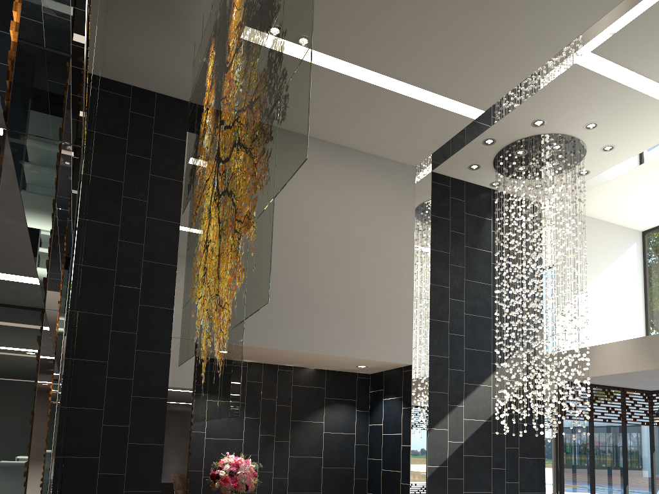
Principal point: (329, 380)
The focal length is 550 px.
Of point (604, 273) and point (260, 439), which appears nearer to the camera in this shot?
point (260, 439)

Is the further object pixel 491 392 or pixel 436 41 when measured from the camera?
pixel 491 392

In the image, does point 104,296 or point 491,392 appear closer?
point 104,296

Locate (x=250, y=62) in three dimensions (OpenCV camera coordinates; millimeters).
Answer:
(-526, -2109, 3676)

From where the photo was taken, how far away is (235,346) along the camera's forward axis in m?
3.39

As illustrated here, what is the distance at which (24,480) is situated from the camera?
89.5 inches

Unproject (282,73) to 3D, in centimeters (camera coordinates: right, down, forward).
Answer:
(-25, -165, 297)

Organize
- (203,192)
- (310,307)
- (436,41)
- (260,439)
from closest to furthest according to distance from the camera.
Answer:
(203,192), (436,41), (310,307), (260,439)

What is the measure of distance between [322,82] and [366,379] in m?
4.54

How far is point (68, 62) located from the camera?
6.38 feet

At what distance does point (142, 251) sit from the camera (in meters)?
6.81

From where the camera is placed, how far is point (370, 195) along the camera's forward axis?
27.2 ft

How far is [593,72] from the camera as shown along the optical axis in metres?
6.43

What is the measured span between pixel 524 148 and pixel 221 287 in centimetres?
612

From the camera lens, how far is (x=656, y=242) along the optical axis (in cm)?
1057

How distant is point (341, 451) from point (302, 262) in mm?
3186

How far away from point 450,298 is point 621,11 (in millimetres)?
4100

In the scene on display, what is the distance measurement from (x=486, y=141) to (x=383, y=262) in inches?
87.8

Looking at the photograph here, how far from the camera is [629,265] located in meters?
10.6

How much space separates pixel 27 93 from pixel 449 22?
16.7 feet

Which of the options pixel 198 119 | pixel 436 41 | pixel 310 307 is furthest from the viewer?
pixel 310 307

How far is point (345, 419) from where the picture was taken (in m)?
9.18

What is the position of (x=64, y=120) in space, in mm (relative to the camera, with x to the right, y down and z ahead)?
(-1099, -1075, 2297)
